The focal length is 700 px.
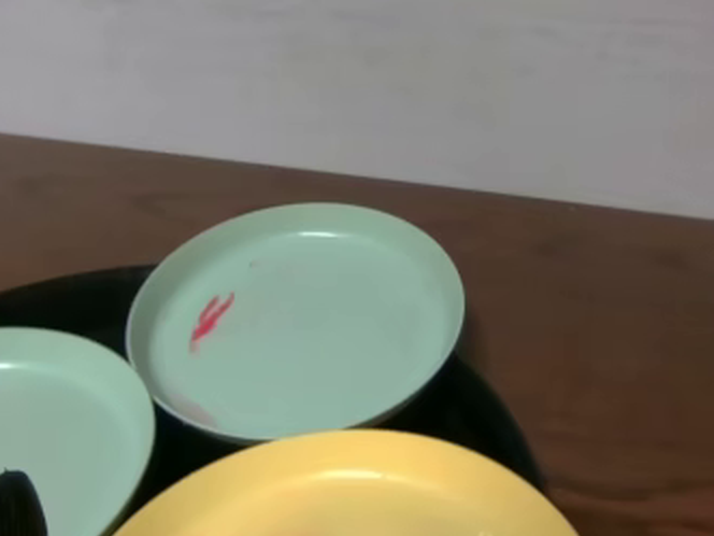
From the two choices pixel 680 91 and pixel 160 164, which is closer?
pixel 680 91

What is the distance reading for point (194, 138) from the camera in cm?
65.4

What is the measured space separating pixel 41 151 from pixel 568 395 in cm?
54.6

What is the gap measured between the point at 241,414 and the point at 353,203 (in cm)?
27.7

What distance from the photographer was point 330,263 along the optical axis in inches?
16.96

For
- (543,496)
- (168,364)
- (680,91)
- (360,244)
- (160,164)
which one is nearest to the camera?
(543,496)

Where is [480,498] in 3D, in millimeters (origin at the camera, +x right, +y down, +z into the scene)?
(50, 93, 281)

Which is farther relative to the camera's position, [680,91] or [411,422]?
[680,91]

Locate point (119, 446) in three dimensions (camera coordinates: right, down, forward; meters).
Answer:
(-0.109, 0.082, 0.323)

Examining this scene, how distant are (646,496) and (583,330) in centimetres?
13.2

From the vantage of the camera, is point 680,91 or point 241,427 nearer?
point 241,427

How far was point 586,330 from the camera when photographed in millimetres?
424

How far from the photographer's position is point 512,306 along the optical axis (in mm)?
447

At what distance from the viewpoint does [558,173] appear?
1.905 ft

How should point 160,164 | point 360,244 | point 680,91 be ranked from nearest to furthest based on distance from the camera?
point 360,244 → point 680,91 → point 160,164

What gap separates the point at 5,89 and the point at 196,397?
0.484 m

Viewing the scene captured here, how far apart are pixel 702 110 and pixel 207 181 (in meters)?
0.411

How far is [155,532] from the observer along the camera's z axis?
0.269m

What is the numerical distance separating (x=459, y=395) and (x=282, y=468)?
0.336ft

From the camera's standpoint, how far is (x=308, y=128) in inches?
24.34

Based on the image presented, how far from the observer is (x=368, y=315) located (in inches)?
15.48

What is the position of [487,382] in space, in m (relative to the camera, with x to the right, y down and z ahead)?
(0.066, 0.058, 0.355)

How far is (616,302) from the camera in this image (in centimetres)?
45.2
